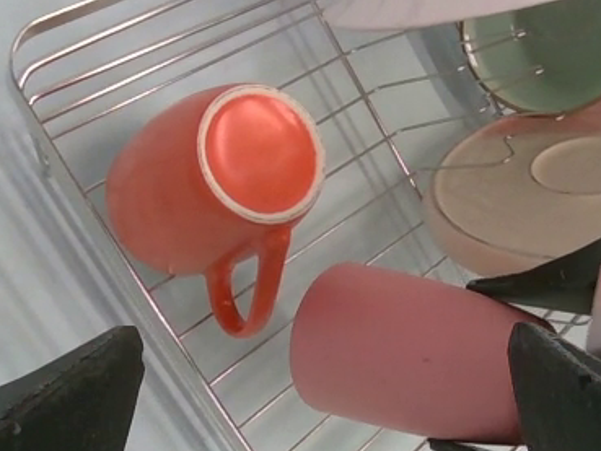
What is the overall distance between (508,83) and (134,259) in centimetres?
28.4

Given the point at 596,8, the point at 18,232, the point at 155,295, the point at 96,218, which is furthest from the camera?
the point at 596,8

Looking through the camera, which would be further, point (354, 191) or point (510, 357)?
point (354, 191)

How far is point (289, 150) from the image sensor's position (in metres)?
0.27

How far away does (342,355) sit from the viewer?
281 mm

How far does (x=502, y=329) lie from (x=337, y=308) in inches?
2.92

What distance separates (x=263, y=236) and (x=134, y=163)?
72 millimetres

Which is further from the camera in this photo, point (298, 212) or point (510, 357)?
point (298, 212)

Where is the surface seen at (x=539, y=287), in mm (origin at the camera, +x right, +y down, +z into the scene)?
(95, 25, 247)

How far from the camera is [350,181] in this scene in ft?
1.41

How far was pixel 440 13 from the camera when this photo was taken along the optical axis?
0.977 feet

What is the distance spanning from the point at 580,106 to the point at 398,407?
0.27 meters

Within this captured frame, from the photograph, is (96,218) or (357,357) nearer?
(357,357)

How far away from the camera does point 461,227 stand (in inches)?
14.25

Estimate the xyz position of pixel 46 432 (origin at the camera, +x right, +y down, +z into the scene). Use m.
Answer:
(-0.040, 0.033, 0.100)

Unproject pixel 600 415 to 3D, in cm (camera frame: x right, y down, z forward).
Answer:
(4.7, 3.0, 9.5)

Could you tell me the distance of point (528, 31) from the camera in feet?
1.43

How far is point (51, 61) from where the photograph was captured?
353 mm

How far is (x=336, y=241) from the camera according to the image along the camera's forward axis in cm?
41.7

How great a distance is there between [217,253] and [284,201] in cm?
4.8

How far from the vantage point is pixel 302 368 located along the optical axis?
0.30 meters

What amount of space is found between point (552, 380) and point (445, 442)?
0.16 metres

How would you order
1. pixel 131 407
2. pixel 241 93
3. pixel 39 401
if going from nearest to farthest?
pixel 39 401
pixel 131 407
pixel 241 93
